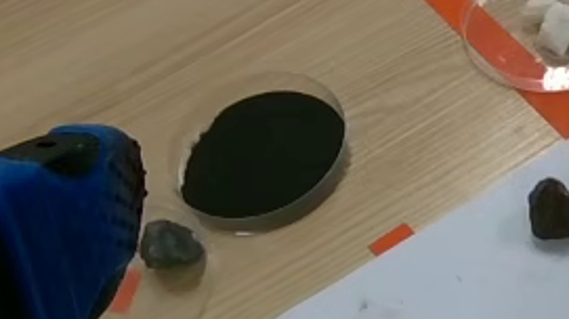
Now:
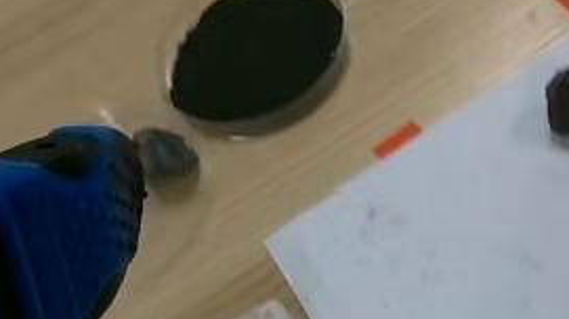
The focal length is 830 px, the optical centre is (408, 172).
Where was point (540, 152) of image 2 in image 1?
[523, 254]
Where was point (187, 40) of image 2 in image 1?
[201, 141]
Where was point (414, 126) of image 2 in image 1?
[407, 227]
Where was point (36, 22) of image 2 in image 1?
[61, 120]
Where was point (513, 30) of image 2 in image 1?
[501, 142]
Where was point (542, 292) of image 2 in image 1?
out of view
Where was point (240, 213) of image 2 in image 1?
[240, 302]
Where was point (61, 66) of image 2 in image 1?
hidden
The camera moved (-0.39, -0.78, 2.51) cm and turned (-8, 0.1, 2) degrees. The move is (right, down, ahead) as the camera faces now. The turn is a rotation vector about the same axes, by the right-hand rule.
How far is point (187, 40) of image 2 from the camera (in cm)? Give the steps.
Same point in image 1: (201, 141)
Lens distortion: small
With the camera's turn undone = (201, 141) rotated by (8, -0.1, -2) degrees = (193, 31)
Parallax in y = 31 − 40 = -9 px, too small to triangulate
Depth by eye ≈ 38.3 cm
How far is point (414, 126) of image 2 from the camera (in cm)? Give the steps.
Same point in image 1: (407, 227)
Lens distortion: small
With the camera's turn undone = (407, 227) rotated by (8, -0.1, -2) degrees = (405, 111)
Parallax in y = 111 − 126 = -15 px
Pixels from centre = 111 − 172 = -61 px
Depth = (focal length × move down − pixels from centre × move ahead) / parallax = (830 × (-0.78) − (-61) × 2.51) / (-15) = (-647.4 − (-153.11)) / (-15) = -494.29 / (-15) = 33.0 cm
